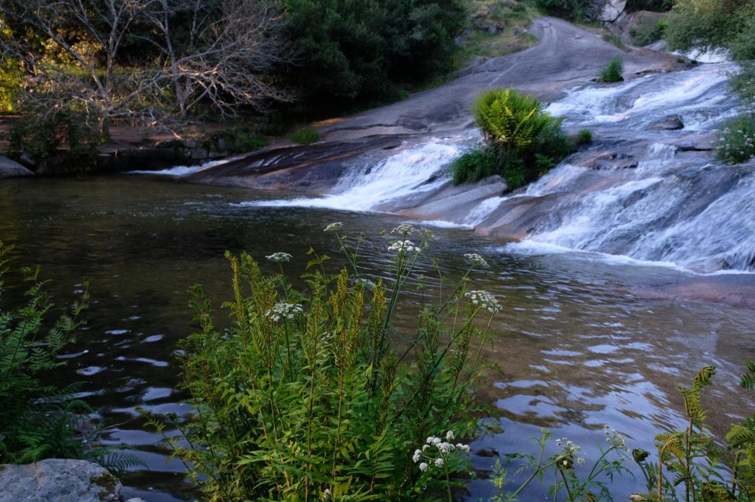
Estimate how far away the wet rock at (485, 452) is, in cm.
402.0
